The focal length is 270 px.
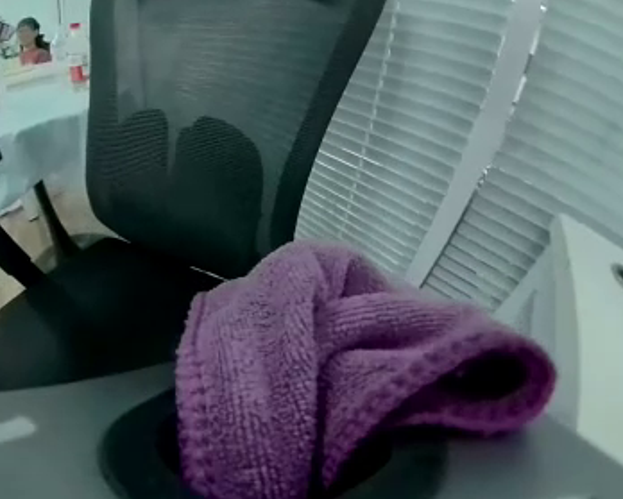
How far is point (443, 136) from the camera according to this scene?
1.122 feet

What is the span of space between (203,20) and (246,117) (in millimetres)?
160

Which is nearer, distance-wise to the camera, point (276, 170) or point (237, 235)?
point (276, 170)

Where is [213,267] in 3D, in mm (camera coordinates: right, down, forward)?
(-168, 33, 452)

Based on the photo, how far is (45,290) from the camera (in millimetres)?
366

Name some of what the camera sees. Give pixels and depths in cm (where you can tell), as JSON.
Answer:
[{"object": "purple cloth", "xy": [326, 374]}, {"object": "office chair", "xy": [219, 106], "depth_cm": 32.5}]

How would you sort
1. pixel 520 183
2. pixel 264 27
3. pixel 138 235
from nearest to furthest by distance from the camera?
pixel 264 27
pixel 520 183
pixel 138 235

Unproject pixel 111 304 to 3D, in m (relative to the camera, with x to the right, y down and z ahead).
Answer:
(-0.336, 0.104, 0.391)

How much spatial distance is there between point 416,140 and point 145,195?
44.8 centimetres

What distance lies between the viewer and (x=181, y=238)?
0.432 meters

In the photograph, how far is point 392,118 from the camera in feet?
1.225

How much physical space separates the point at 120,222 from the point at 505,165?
64.0 centimetres

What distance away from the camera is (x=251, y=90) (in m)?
0.307

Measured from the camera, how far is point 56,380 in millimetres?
278

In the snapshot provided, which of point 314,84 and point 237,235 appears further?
point 237,235

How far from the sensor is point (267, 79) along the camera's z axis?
29.7 centimetres

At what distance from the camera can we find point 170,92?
13.01 inches

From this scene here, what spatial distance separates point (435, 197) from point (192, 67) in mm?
410
